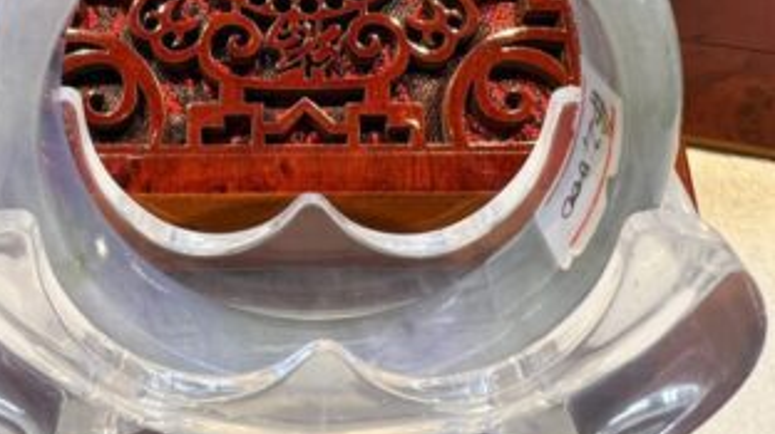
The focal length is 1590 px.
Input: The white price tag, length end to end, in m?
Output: 0.023
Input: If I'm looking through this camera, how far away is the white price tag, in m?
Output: 0.195
